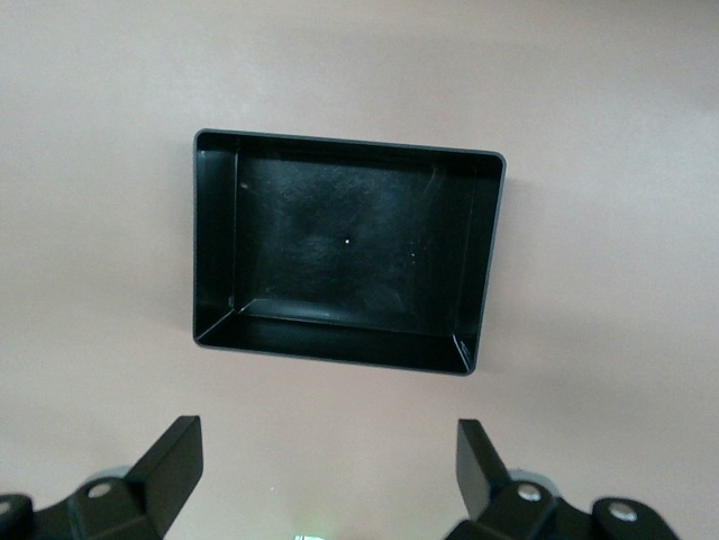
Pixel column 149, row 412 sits 61.8 cm from the camera.
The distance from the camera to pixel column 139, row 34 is 52.2 cm.
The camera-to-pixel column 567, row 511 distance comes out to 10.5 cm.
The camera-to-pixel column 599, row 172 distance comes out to 51.5 cm.
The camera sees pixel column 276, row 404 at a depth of 60.3 cm.
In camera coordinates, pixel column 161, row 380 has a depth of 60.8 cm.
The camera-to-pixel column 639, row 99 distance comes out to 49.7 cm.
